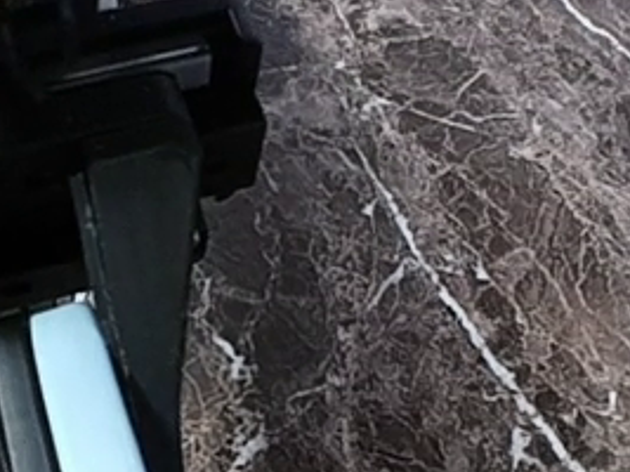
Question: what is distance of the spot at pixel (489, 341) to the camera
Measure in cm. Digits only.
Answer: 39.3

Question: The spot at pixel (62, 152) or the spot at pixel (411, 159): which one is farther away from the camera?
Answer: spot at pixel (411, 159)

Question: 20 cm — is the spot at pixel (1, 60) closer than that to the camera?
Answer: Yes

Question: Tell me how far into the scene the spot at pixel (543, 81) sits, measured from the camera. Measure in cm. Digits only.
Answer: 51.9

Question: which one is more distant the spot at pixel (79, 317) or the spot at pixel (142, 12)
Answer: spot at pixel (142, 12)

